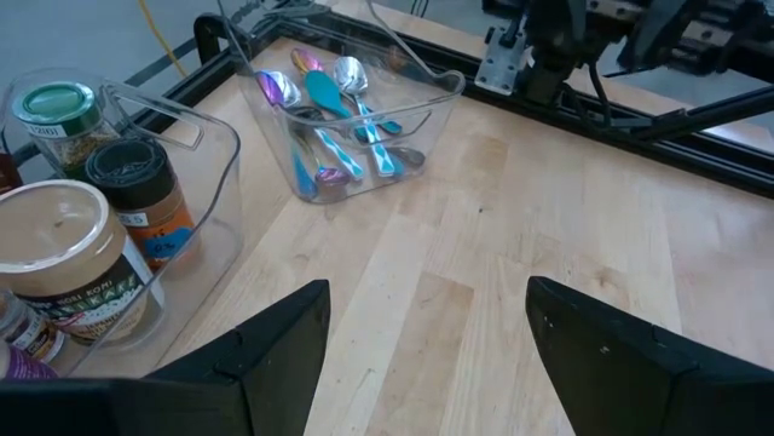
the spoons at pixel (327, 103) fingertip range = 382 millimeters.
